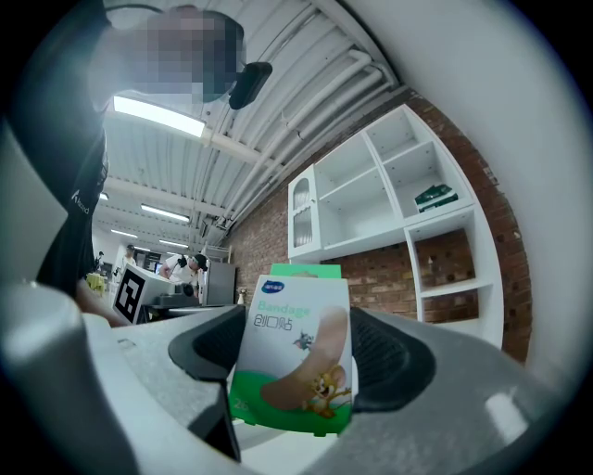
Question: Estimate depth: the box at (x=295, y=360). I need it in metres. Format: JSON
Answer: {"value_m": 0.07}

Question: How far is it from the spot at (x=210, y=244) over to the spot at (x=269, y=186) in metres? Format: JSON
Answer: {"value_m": 4.12}

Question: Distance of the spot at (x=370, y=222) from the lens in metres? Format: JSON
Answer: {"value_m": 0.82}

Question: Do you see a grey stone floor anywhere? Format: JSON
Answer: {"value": false}

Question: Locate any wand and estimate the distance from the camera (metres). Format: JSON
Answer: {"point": null, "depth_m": null}

